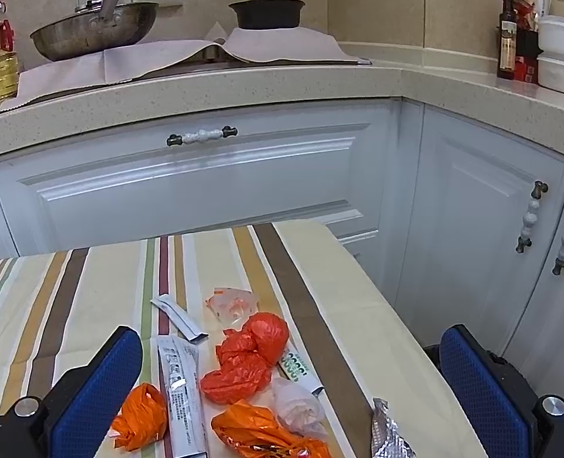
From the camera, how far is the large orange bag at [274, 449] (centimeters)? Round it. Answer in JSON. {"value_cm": 20}
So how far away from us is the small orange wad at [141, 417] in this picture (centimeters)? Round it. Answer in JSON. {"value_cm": 23}
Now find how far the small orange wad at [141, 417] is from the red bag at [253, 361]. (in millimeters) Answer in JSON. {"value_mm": 102}
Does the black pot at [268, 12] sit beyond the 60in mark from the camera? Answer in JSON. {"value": false}
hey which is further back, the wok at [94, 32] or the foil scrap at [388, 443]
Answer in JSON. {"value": "wok"}
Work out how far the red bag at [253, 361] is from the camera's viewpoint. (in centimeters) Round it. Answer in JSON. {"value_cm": 28}
